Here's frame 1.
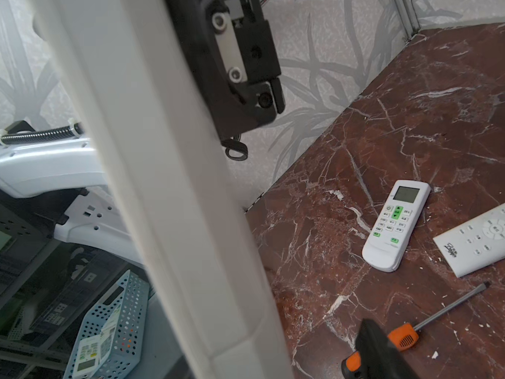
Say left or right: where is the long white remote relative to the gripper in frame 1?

right

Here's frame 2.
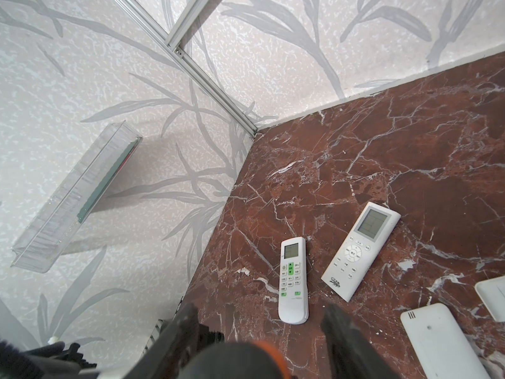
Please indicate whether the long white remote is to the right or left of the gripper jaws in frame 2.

right

